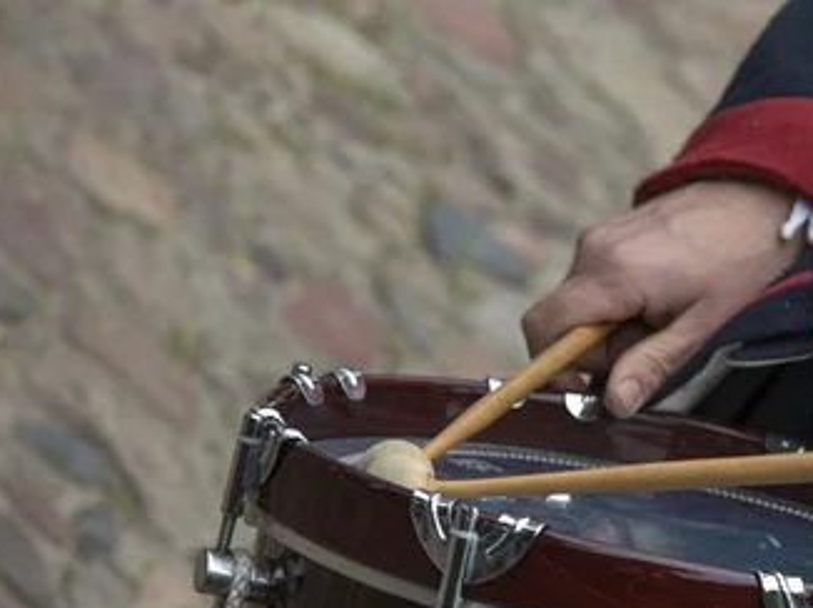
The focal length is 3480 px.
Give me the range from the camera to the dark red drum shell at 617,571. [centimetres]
149.3 cm

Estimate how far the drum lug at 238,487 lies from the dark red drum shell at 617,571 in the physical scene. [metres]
0.224 m

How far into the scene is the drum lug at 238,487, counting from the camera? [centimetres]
162.0 cm

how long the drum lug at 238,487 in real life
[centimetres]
9.1 cm

